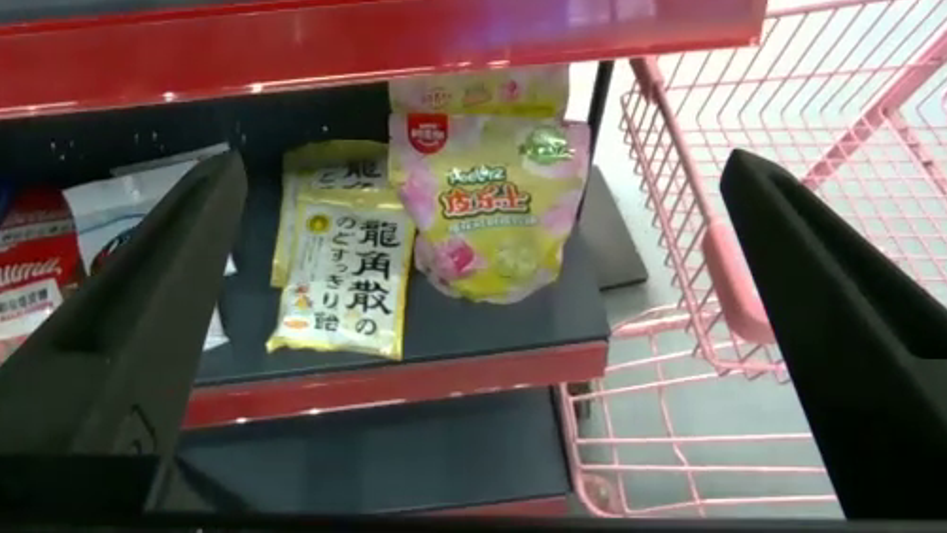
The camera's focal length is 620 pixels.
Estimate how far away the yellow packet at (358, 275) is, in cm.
62.5
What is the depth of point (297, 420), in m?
0.955
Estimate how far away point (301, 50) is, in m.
0.280
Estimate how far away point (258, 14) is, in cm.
27.2
